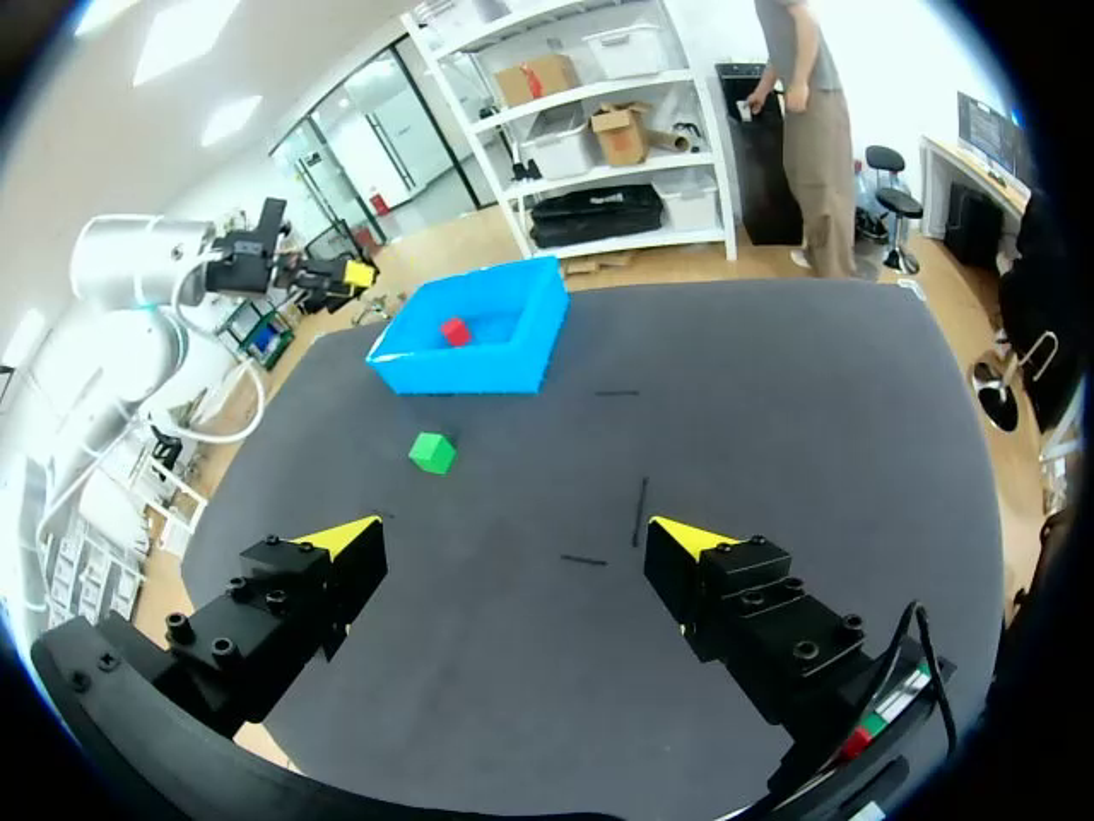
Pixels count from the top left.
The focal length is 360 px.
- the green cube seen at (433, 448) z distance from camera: 35.0 cm.
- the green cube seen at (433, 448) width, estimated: 4.6 cm.
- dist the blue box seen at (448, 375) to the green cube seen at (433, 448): 9.2 cm.
